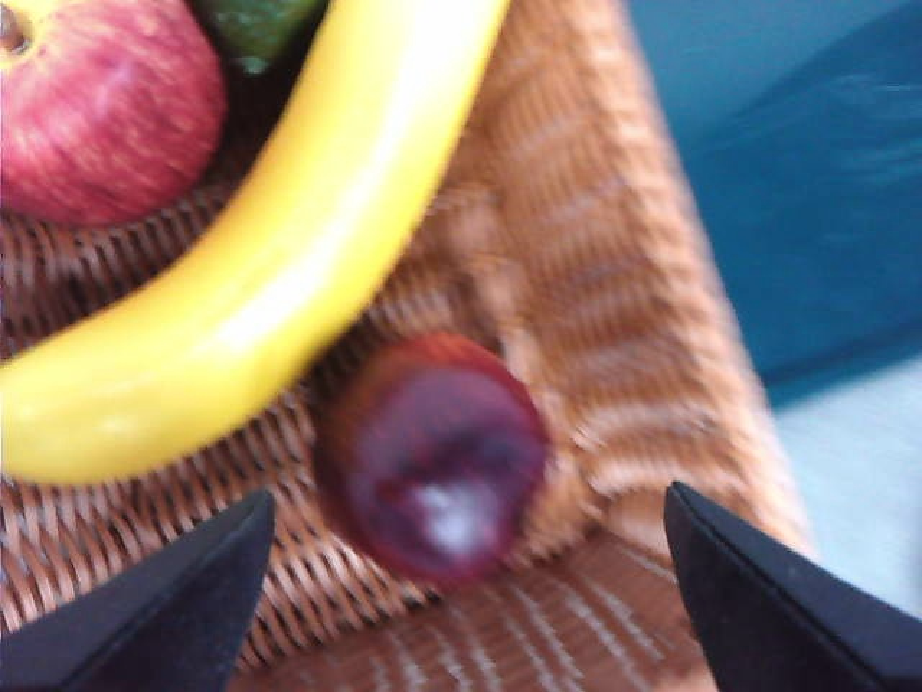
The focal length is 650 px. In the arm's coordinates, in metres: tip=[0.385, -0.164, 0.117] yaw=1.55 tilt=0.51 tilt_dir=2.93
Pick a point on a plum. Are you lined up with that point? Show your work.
Plum: at (434, 459)
Where the gripper would land: (465, 494)
Gap right in the image ~ -0.007 m
Gap up in the image ~ 0.008 m
Image right, in the arm's axes = (cos(yaw), sin(yaw)) = (cos(1.55), sin(1.55)) = (0.021, 1.000)
Image up, in the arm's axes = (-sin(yaw), cos(yaw)) = (-1.000, 0.021)
Move = gap right * image right + gap up * image up = -0.007 * (0.021, 1.000) + 0.008 * (-1.000, 0.021) = (-0.008, -0.007) m
Goal = tip + move = (0.385, -0.164) + (-0.008, -0.007) = (0.377, -0.171) m
Distance to move = sqrt((-0.008)**2 + (-0.007)**2) = 0.011 m
Lined up (within 0.02 m)? 0.011 < 0.02, so yes
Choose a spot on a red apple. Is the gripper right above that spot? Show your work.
Red apple: at (101, 108)
Where the gripper would land: (465, 494)
Gap right in the image ~ -0.079 m
Gap up in the image ~ 0.082 m
Image right, in the arm's axes = (cos(yaw), sin(yaw)) = (cos(1.55), sin(1.55)) = (0.021, 1.000)
Image up, in the arm's axes = (-sin(yaw), cos(yaw)) = (-1.000, 0.021)
Move = gap right * image right + gap up * image up = -0.079 * (0.021, 1.000) + 0.082 * (-1.000, 0.021) = (-0.084, -0.077) m
Goal = tip + move = (0.385, -0.164) + (-0.084, -0.077) = (0.301, -0.241) m
Distance to move = sqrt((-0.084)**2 + (-0.077)**2) = 0.114 m
Lined up (within 0.02 m)? 0.114 >= 0.02, so no
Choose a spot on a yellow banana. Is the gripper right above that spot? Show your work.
Yellow banana: at (244, 304)
Where the gripper would land: (465, 494)
Gap right in the image ~ -0.053 m
Gap up in the image ~ 0.045 m
Image right, in the arm's axes = (cos(yaw), sin(yaw)) = (cos(1.55), sin(1.55)) = (0.021, 1.000)
Image up, in the arm's axes = (-sin(yaw), cos(yaw)) = (-1.000, 0.021)
Move = gap right * image right + gap up * image up = -0.053 * (0.021, 1.000) + 0.045 * (-1.000, 0.021) = (-0.046, -0.052) m
Goal = tip + move = (0.385, -0.164) + (-0.046, -0.052) = (0.339, -0.216) m
Distance to move = sqrt((-0.046)**2 + (-0.052)**2) = 0.069 m
Lined up (within 0.02 m)? 0.069 >= 0.02, so no
